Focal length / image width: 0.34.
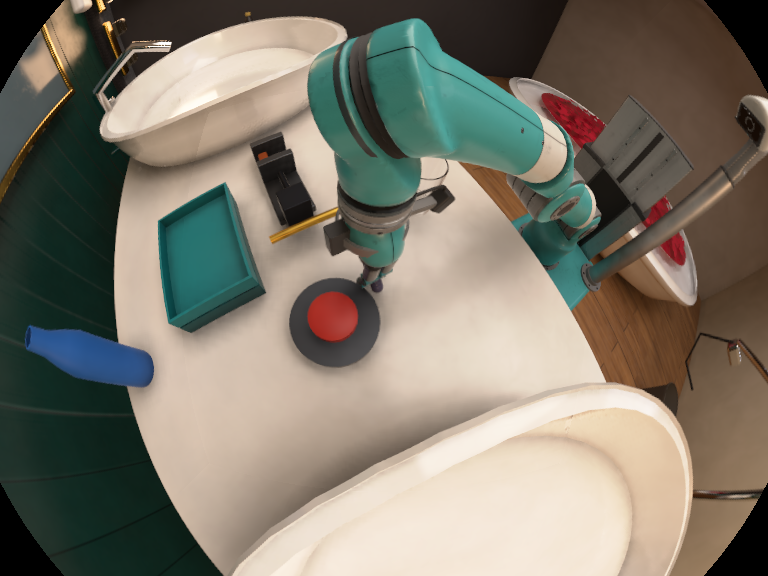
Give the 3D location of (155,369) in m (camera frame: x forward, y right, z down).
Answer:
(0.260, -0.332, 0.118)

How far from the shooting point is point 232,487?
22.2 centimetres

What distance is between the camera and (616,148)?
38.8cm

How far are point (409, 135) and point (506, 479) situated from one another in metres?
0.380

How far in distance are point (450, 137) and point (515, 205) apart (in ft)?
5.859

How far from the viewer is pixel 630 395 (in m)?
0.176

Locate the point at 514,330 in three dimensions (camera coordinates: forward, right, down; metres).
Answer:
(0.338, 0.188, 0.061)

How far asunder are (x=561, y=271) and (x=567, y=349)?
13.48 inches

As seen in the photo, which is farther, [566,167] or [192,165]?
[192,165]

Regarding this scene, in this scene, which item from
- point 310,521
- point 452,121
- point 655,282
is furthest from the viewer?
point 655,282

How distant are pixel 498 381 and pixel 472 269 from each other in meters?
0.165

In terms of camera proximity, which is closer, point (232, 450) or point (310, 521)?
point (310, 521)

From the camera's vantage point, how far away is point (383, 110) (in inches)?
3.43

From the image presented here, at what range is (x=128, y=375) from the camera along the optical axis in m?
0.205

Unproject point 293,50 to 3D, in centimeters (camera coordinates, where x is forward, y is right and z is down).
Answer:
(63.7, -33.8, -88.7)

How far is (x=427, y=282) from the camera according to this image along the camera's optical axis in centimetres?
35.1

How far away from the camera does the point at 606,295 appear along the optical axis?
1.414 m

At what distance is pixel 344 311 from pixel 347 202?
0.454 ft

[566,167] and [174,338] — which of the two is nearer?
[566,167]

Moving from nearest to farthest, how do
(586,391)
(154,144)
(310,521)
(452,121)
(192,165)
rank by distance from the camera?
(452,121), (310,521), (586,391), (154,144), (192,165)

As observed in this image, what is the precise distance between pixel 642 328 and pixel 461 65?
2.485 metres

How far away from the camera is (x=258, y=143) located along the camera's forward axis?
1.163ft

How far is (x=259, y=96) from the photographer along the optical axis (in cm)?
33.4
